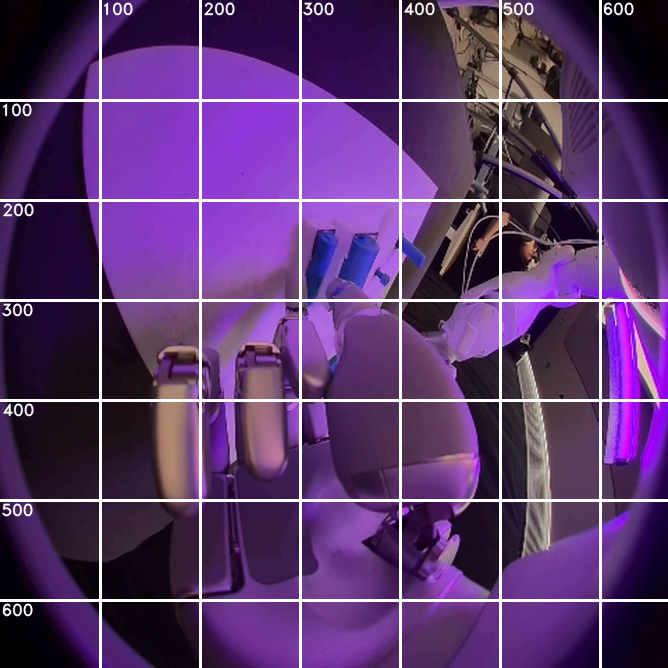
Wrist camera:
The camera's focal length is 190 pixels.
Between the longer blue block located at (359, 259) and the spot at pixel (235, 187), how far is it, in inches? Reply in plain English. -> The longer blue block located at (359, 259) lies at a distance from the spot at pixel (235, 187) of about 4.0 inches.
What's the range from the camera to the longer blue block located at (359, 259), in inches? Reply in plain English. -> The depth of the longer blue block located at (359, 259) is 5.7 inches.
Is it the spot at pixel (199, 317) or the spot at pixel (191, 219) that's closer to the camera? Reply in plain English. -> Between the spot at pixel (191, 219) and the spot at pixel (199, 317), the nearer to the camera turns out to be the spot at pixel (191, 219).
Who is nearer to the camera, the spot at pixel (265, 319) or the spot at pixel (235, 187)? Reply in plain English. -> Comparing the spot at pixel (265, 319) with the spot at pixel (235, 187), the nearer to the camera is the spot at pixel (235, 187).
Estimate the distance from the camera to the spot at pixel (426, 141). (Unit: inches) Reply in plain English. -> Looking through the camera, the spot at pixel (426, 141) is about 6.3 inches away.
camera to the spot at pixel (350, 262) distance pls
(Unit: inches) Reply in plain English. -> The spot at pixel (350, 262) is at a depth of 5.8 inches.
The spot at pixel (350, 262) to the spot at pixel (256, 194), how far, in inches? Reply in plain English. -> As the crow flies, the spot at pixel (350, 262) to the spot at pixel (256, 194) is 3.4 inches.
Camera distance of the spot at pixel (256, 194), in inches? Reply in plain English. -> Judging by eye, the spot at pixel (256, 194) is 3.2 inches from the camera.
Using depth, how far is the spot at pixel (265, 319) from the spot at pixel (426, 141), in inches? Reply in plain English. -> A string stretched from the spot at pixel (265, 319) to the spot at pixel (426, 141) would measure 9.5 inches.
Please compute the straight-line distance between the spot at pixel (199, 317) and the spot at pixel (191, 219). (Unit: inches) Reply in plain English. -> Measured point to point, the spot at pixel (199, 317) and the spot at pixel (191, 219) are 1.9 inches apart.
